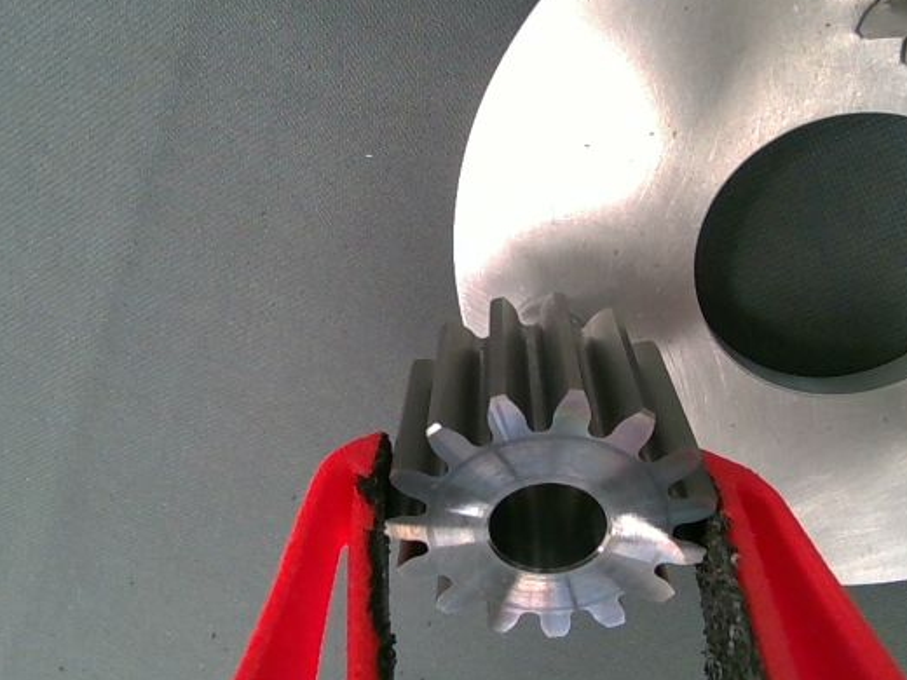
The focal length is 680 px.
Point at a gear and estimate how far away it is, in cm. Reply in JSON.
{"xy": [546, 522], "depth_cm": 8.4}
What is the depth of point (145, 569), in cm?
17.3
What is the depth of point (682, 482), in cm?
8.3
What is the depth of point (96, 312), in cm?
14.9
